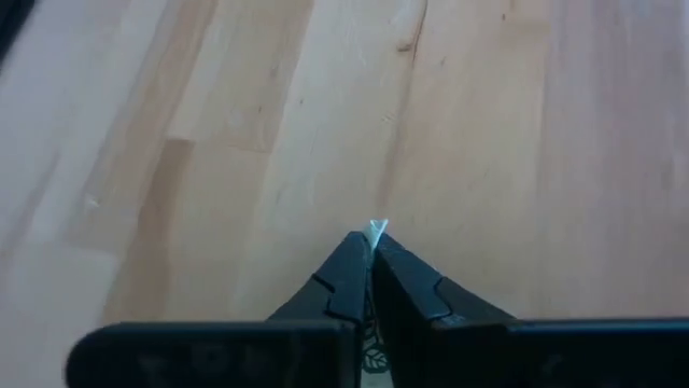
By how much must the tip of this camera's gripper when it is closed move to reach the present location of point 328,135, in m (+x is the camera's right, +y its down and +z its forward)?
(-0.015, -0.037, 0.008)

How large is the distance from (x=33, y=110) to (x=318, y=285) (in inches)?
5.68

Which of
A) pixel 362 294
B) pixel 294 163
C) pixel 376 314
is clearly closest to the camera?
pixel 362 294

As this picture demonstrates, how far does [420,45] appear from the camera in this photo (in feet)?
0.40

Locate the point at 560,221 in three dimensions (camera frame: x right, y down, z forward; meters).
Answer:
(0.062, 0.008, 0.100)

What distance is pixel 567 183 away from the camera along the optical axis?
103 mm

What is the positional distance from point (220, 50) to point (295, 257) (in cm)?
8.5

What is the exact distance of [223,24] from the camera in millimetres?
138

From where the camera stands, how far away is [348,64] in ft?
0.41

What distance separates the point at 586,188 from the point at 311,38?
0.10 metres

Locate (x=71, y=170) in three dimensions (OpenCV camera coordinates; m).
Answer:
(-0.099, -0.008, 0.127)

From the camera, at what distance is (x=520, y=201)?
10.3cm

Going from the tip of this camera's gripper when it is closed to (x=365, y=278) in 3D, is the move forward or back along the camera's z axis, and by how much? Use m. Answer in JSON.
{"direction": "back", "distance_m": 0.031}

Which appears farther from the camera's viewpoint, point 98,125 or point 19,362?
point 98,125

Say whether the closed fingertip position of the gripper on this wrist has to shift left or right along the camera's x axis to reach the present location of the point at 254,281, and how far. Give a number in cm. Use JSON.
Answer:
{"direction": "left", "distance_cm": 3.7}

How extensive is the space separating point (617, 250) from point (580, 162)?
1.05 inches

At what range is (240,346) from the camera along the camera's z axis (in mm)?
35

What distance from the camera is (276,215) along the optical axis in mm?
112

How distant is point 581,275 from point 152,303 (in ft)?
0.41

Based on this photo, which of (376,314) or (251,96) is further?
(251,96)

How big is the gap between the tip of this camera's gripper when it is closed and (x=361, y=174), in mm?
25

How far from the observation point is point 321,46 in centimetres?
12.8

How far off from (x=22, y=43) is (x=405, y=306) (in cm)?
19.0

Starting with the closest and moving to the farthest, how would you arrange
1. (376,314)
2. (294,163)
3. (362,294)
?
(362,294), (376,314), (294,163)

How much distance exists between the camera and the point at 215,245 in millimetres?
111

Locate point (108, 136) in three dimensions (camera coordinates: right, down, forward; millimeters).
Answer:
(-87, -21, 129)

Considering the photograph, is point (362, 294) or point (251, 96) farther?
point (251, 96)
